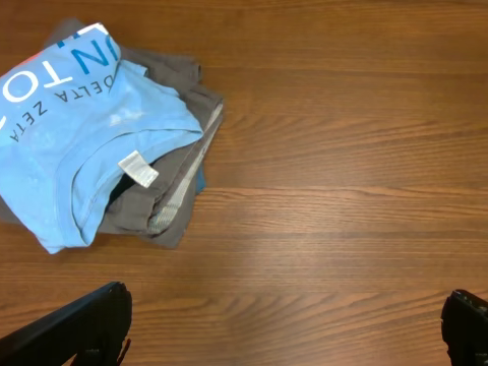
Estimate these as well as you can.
The small white tag seen at (137, 170): still ahead of the fingertips after they advance 30 inches in the direction they face? Answer yes or no.
no
if the hand moves 20 inches straight ahead, does it still fall short of the sky-blue T-shirt seen at (74, 132)
Answer yes or no.
no
how far sideways is the small white tag seen at (137, 170) from the tool tip
left: 7.4 inches
Say whether the arm needs to shift left or right to align with the sky-blue T-shirt seen at (74, 132).
left
